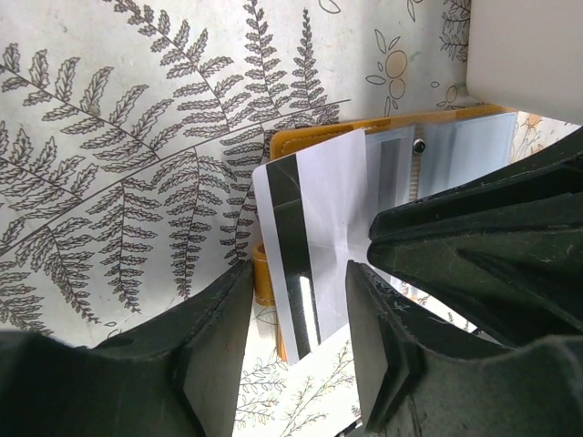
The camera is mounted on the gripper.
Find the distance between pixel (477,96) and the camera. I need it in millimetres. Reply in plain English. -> From the lens, pixel (477,96) is about 186 mm away.
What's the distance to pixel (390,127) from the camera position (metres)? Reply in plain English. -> The estimated depth of pixel (390,127) from the camera is 0.165 m.
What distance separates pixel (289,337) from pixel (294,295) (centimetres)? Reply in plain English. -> The real-world distance between pixel (289,337) and pixel (294,295) is approximately 2.0 cm.
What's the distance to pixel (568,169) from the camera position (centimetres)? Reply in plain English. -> Looking through the camera, pixel (568,169) is about 13.0 cm away.
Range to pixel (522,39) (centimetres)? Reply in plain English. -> The range from the camera to pixel (522,39) is 15.5 cm.
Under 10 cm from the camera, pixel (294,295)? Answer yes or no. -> No
